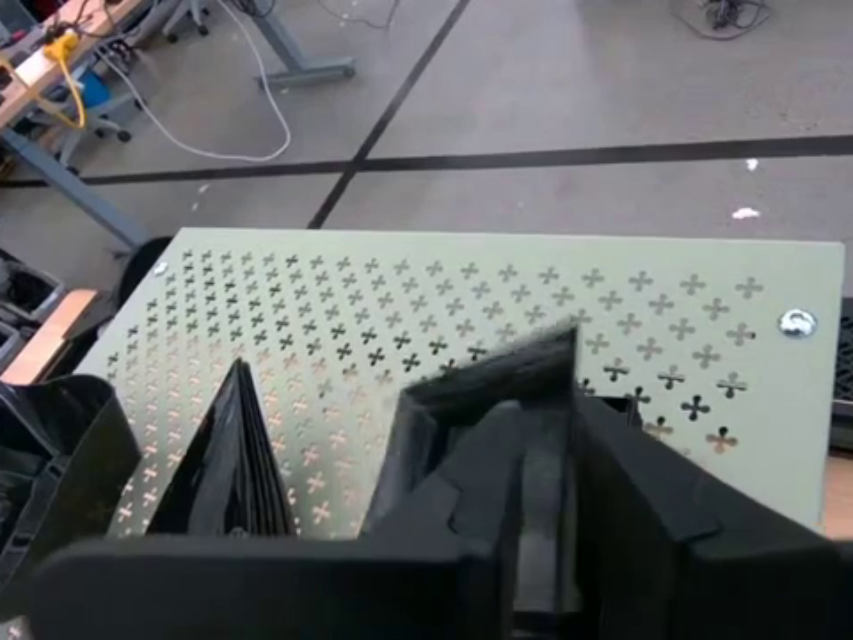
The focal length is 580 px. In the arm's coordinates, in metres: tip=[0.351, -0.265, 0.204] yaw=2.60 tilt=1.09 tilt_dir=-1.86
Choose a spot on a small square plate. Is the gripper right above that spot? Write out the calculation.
Small square plate: pixel (503, 384)
Spot straight below the gripper: (617, 515)
Gap right in the image ≈ -0.015 m
Gap up in the image ≈ 0.020 m
Image right, in the arm's axes = (cos(yaw), sin(yaw)) = (cos(2.60), sin(2.60)) = (-0.857, 0.516)
Image up, in the arm's axes = (-sin(yaw), cos(yaw)) = (-0.516, -0.857)
Move = gap right × image right + gap up × image up = -0.015 × (-0.857, 0.516) + 0.020 × (-0.516, -0.857) = (0.003, -0.025) m
Goal = tip + move = (0.351, -0.265) + (0.003, -0.025) = (0.354, -0.290) m
Distance to move = √(0.003² + (-0.025)²) = 0.025 m
Lined up (within 0.02 m)? 0.025 ≥ 0.02, so no
